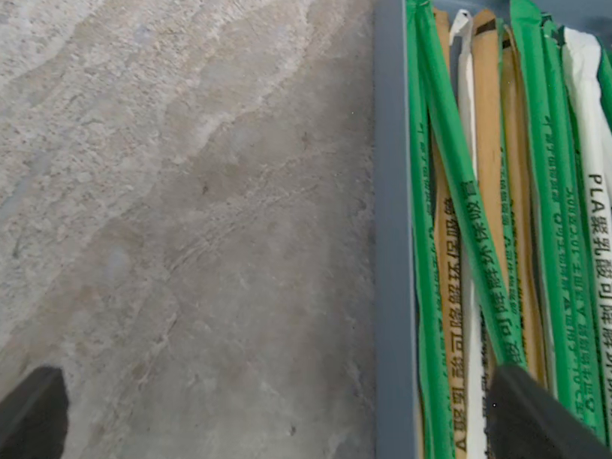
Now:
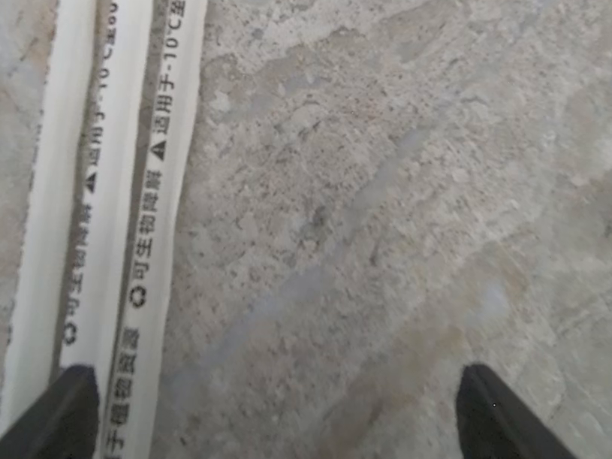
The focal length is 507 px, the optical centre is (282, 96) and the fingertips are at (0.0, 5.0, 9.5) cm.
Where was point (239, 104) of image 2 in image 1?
out of view
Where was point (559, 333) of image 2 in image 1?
[172, 269]
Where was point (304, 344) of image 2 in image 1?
out of view
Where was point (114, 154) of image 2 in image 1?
out of view
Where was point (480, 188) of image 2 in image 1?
[101, 183]
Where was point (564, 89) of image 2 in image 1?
[163, 100]
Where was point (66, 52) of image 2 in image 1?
out of view
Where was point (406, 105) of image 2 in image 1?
[36, 137]
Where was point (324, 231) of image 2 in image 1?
out of view
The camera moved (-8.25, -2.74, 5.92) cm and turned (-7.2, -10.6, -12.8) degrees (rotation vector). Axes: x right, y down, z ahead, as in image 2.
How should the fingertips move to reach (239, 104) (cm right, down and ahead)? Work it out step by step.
Same point in image 1: out of view, so can't triangulate
Depth by eye: about 12.3 cm
Right of the camera = (x - centre x) * depth / focal length = (239 - 282) * 12.3 / 507 = -1.0 cm
Down from the camera = (y - centre y) * depth / focal length = (104 - 96) * 12.3 / 507 = 0.2 cm
Offset = (right, down, depth) - fingertips = (-1.0, 0.2, 12.3) - (0.0, 5.0, 9.5) = (-1.0, -4.8, 2.8) cm
Between the fingers? no
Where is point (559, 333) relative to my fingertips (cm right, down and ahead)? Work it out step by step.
Same point in image 1: (172, 269)
Lens distortion: small
Without the rotation = (172, 269) rotated by (7.2, 10.6, 12.8) degrees = (242, 181)
Shift in x = 242 - 559 = -317 px
Pixels from centre = 242 - 282 = -40 px
Depth = (focal length * move right - pixels from centre * move ahead) / shift = (507 * (-8.25) - (-40) * 5.92) / (-317) = (-4182.75 - (-236.8)) / (-317) = -3945.95 / (-317) = 12.4 cm
Right of the camera: about 6.8 cm
Down from the camera: about 5.4 cm
Offset = (right, down, depth) - fingertips = (6.8, 5.4, 12.4) - (0.0, 5.0, 9.5) = (6.8, 0.4, 2.9) cm
Between the fingers? no
